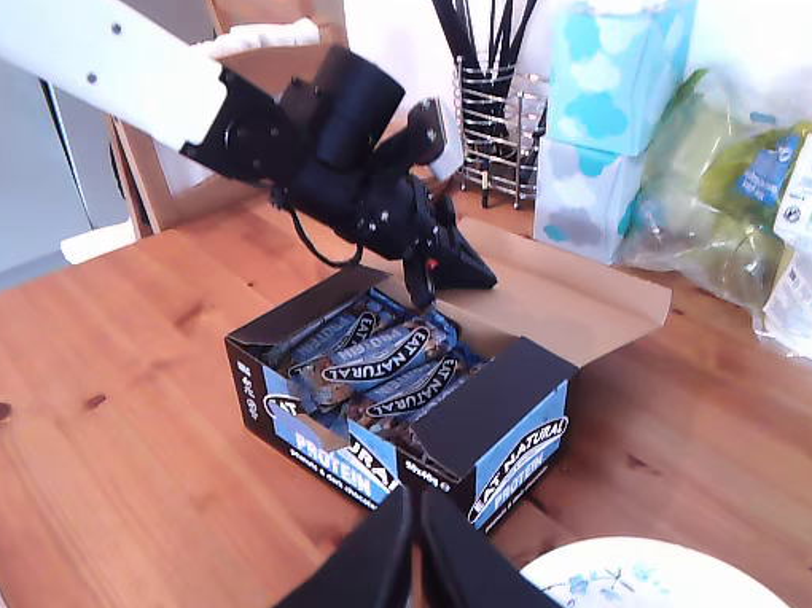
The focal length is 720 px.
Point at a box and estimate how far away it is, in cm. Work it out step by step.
Location: (618, 66)
Edge pixels: (553, 57), (681, 78)
Apparent size = √((681 - 553)² + (78 - 57)²) = 130 px
Physical size ≈ 13.0 cm
Depth = focal length × physical size / apparent size = 720 × 13.0 / 130 = 72.0 cm
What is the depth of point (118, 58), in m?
0.397
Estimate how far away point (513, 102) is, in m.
0.882
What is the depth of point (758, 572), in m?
0.475
